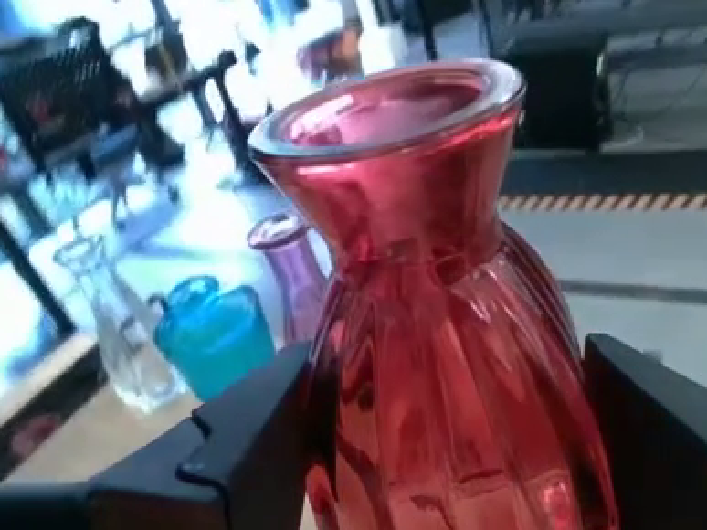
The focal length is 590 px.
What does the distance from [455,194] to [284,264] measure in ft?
0.763

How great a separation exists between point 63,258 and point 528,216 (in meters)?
2.194

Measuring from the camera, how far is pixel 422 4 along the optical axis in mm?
3302

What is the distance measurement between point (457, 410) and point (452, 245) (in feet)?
0.072

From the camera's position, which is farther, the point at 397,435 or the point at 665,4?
the point at 665,4

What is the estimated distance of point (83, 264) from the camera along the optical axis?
0.422m

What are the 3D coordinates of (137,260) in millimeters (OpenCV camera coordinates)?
(-1000, -21, 2832)

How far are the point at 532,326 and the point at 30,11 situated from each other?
389.8 centimetres

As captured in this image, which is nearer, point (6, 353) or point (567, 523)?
point (567, 523)

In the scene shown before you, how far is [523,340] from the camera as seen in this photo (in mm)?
80

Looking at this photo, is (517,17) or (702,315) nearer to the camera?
(702,315)

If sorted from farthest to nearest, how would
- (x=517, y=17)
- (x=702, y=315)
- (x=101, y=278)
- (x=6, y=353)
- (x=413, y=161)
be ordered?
1. (x=517, y=17)
2. (x=6, y=353)
3. (x=702, y=315)
4. (x=101, y=278)
5. (x=413, y=161)

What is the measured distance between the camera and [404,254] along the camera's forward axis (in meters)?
0.078

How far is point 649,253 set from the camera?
6.506ft

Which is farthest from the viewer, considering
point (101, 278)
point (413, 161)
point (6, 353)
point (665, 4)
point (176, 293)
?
point (665, 4)

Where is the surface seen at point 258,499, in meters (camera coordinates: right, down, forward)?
(-0.011, 0.028, 0.071)

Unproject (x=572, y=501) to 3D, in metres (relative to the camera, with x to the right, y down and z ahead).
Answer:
(0.031, 0.033, 0.081)

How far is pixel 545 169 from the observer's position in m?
2.679

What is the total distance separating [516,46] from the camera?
8.653 feet

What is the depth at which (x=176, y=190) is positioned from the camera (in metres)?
3.463

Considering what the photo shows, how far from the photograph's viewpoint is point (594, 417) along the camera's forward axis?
9.1cm

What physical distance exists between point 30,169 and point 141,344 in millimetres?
1988
